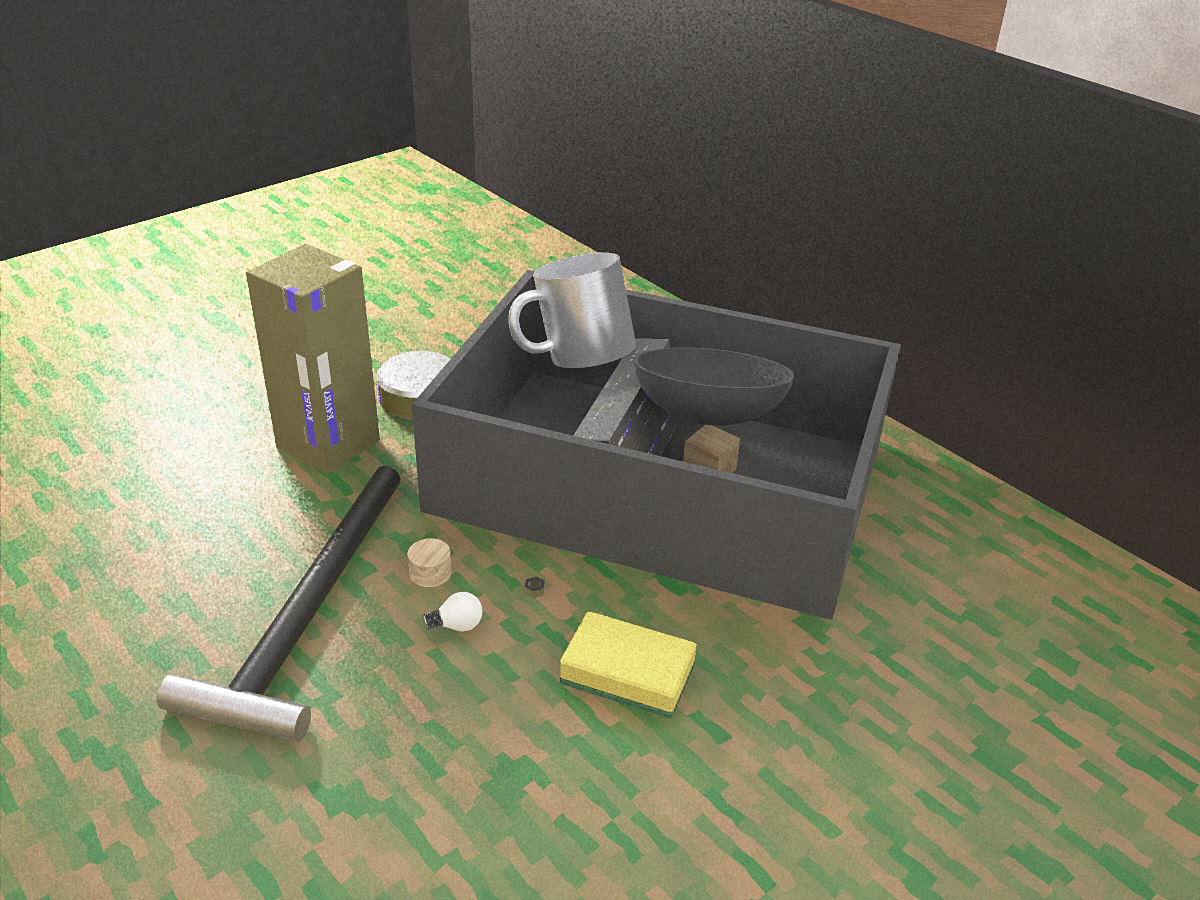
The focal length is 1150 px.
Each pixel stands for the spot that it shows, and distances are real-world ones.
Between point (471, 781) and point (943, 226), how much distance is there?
2.510ft

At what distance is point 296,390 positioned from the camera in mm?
1050

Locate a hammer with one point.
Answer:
(282, 635)

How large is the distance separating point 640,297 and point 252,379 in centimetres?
42.2

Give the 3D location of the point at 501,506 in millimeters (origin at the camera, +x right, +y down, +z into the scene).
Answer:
(-87, 50, 1013)

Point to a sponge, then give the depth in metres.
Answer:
[628, 664], 0.877 metres

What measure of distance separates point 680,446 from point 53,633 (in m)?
0.58

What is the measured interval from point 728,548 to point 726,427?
0.24 meters

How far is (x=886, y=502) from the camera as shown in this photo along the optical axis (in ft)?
3.56

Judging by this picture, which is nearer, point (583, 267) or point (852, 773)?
point (852, 773)

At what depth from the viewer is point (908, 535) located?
1.05 metres

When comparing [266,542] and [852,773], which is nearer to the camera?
[852,773]

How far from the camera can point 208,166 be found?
1.52 m

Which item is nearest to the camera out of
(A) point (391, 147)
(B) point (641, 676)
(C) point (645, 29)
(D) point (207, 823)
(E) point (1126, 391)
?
(D) point (207, 823)

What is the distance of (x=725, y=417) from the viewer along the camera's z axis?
989mm

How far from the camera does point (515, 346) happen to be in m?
1.17

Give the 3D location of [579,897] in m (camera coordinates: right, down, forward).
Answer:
(-0.013, 0.292, 0.750)

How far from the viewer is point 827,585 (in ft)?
3.08

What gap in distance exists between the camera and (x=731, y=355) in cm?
109.4
